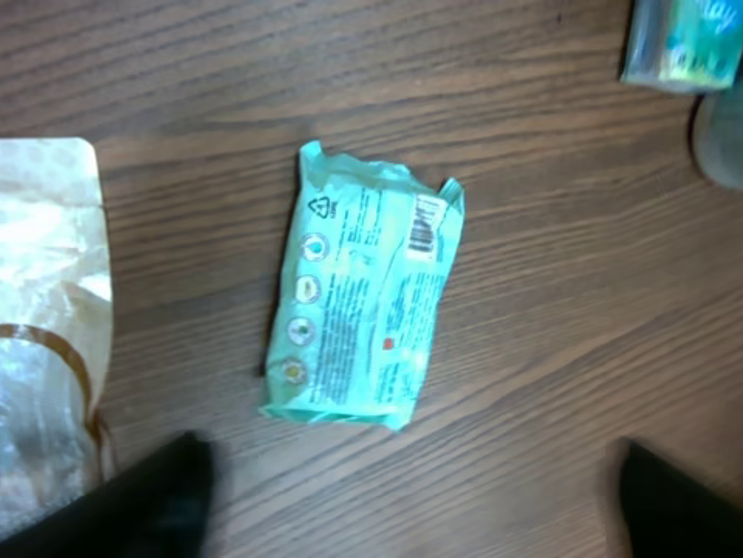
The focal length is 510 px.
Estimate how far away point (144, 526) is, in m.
0.071
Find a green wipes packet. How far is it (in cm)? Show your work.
Location: (378, 227)
Endpoints: (344, 420), (385, 163)
Apparent span = sqrt((385 - 344)^2 + (420 - 163)^2) = 260 px
Real span: about 12.2 cm
Distance = focal length * real span / apparent span = 510 * 12.2 / 260 = 23.9 cm
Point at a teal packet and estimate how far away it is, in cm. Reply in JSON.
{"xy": [688, 39], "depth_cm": 23.1}
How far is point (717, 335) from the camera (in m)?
0.326
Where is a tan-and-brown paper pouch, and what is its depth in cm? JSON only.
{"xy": [10, 233], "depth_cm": 19.0}
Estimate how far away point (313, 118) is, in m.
0.223
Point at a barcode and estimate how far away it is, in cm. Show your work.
Location: (429, 206)
Endpoints: (421, 259), (431, 197)
Apparent span = sqrt((431 - 421)^2 + (259 - 197)^2) = 63 px
Real span: about 2.8 cm
Distance = focal length * real span / apparent span = 510 * 2.8 / 63 = 22.7 cm
